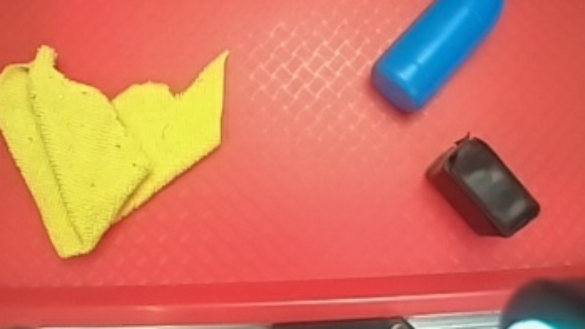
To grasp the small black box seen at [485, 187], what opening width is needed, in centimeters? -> Something like 4.9 cm.
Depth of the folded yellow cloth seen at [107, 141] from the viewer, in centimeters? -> 28.4 cm.
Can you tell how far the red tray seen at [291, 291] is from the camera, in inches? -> 10.9 in, roughly.
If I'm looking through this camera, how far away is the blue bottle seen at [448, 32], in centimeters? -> It's 27.6 cm away.
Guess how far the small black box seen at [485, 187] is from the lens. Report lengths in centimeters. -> About 25.9 cm.
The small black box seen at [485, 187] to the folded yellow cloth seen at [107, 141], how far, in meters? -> Straight line: 0.190 m.
